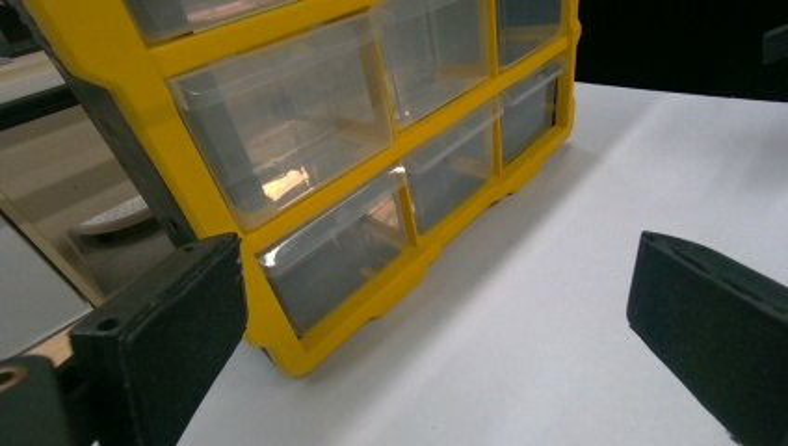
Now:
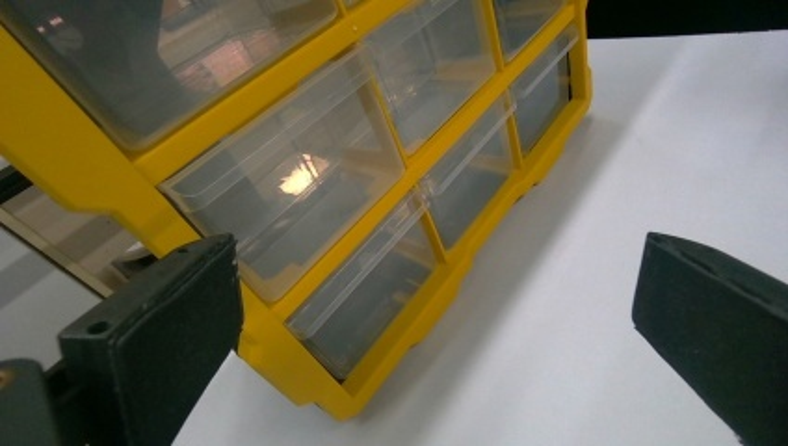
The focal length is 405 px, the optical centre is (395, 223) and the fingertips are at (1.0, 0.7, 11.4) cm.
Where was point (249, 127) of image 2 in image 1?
[261, 50]
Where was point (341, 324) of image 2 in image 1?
[307, 283]
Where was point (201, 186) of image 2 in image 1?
[207, 87]
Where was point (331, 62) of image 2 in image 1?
[344, 17]
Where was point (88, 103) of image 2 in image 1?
out of view
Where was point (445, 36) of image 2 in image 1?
[447, 34]
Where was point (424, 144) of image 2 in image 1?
[415, 123]
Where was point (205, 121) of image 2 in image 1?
[222, 33]
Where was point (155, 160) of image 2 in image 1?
[168, 54]
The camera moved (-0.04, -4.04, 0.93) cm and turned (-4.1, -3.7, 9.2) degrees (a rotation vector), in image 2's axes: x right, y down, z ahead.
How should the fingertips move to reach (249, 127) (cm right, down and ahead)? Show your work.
In image 1: (261, 50)
Lens distortion: small
With the camera's turn undone = (261, 50) rotated by (4.1, 3.7, -9.2) degrees = (257, 41)
Shift in y = 41 - 127 = -86 px
Pixels from centre = 41 - 223 = -182 px
Depth = (focal length × move down - pixels from centre × move ahead) / shift = (405 × (-4.04) - (-182) × 0.93) / (-86) = (-1636.2 - (-169.26)) / (-86) = -1466.94 / (-86) = 17.1 cm
Right of the camera = (x - centre x) × depth / focal length = (249 - 395) × 17.1 / 405 = -6.2 cm
Down from the camera = (y - centre y) × depth / focal length = (127 - 223) × 17.1 / 405 = -4.1 cm
Offset = (right, down, depth) - fingertips = (-6.2, -4.1, 17.1) - (1.0, 0.7, 11.4) = (-7.2, -4.8, 5.7) cm
Is that point where the fingertips would close? no
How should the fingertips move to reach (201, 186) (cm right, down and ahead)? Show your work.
In image 1: (207, 87)
Lens distortion: small
With the camera's turn undone = (207, 87) rotated by (4.1, 3.7, -9.2) degrees = (213, 89)
Shift in y = 89 - 186 = -97 px
Pixels from centre = 89 - 223 = -134 px
Depth = (focal length × move down - pixels from centre × move ahead) / shift = (405 × (-4.04) - (-134) × 0.93) / (-97) = (-1636.2 - (-124.62)) / (-97) = -1511.58 / (-97) = 15.6 cm
Right of the camera = (x - centre x) × depth / focal length = (201 - 395) × 15.6 / 405 = -7.5 cm
Down from the camera = (y - centre y) × depth / focal length = (186 - 223) × 15.6 / 405 = -1.4 cm
Offset = (right, down, depth) - fingertips = (-7.5, -1.4, 15.6) - (1.0, 0.7, 11.4) = (-8.5, -2.1, 4.2) cm
Is that point where the fingertips would close? no
